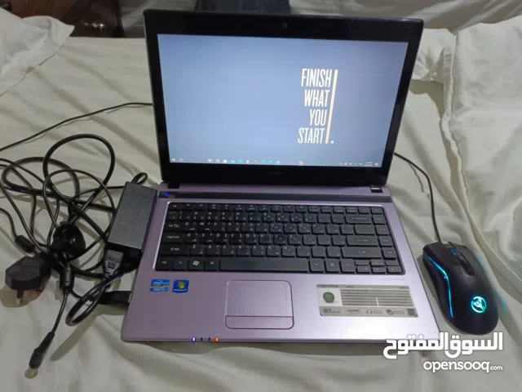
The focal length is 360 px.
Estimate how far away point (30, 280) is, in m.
0.42
